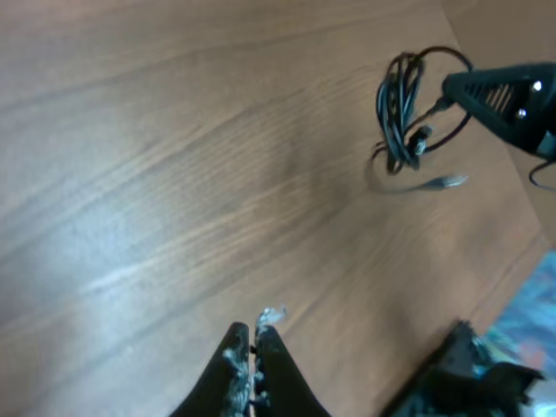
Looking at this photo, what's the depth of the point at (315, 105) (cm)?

approximately 61.1 centimeters

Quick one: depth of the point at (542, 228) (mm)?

approximately 915 millimeters

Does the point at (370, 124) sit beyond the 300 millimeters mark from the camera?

yes

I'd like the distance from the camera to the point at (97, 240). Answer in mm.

approximately 406 millimeters

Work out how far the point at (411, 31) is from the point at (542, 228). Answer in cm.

approximately 55.4 centimeters

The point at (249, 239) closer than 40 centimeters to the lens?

no

